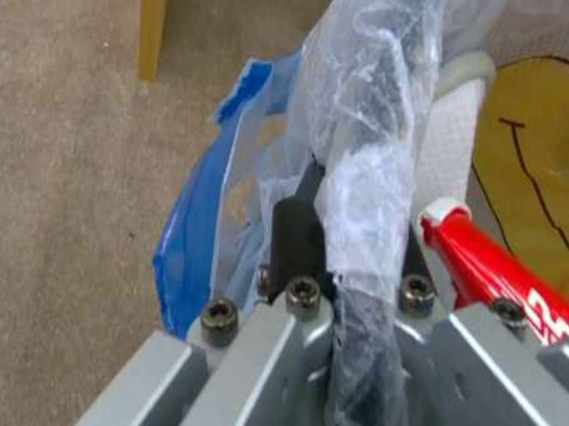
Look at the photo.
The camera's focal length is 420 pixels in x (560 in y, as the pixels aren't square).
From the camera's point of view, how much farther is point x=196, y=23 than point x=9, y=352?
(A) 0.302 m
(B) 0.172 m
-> A
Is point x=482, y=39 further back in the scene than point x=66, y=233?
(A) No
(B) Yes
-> A
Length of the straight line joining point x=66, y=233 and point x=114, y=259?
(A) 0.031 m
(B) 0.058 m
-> B
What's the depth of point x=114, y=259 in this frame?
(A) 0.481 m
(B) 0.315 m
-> A
